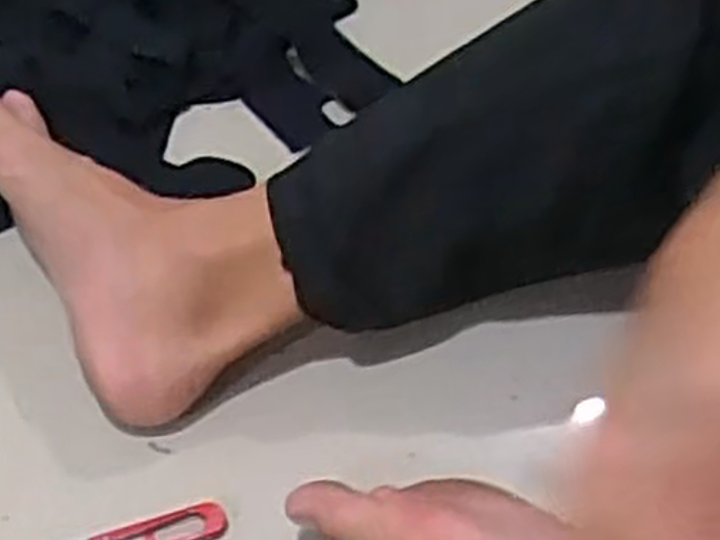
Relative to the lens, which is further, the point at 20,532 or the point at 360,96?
the point at 360,96

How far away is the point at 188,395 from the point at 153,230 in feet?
0.309

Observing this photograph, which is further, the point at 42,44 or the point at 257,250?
the point at 42,44

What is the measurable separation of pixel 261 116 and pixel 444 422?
11.22 inches

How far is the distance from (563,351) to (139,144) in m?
0.324

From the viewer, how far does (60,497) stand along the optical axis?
569 mm

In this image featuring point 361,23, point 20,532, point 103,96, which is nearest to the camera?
point 20,532

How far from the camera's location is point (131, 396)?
0.606 m

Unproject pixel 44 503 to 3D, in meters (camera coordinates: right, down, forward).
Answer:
(-0.165, 0.122, 0.566)

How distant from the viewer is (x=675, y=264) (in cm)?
35.2

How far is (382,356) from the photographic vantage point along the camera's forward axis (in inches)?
25.45

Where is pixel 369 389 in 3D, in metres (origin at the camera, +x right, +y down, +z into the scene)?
(0.006, 0.069, 0.636)

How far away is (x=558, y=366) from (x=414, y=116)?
0.170 metres

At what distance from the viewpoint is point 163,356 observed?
1.983 ft

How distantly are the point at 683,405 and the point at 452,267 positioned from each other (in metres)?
0.327

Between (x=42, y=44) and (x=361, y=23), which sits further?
(x=361, y=23)

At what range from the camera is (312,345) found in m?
0.630

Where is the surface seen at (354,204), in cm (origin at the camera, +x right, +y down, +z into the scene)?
(-0.3, -3.4, 57.9)

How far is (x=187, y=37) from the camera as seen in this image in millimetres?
817

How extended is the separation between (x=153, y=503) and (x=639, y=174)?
318mm

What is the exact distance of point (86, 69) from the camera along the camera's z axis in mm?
770

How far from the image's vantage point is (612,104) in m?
0.597

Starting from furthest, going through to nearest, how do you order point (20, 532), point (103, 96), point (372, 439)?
point (103, 96) → point (372, 439) → point (20, 532)
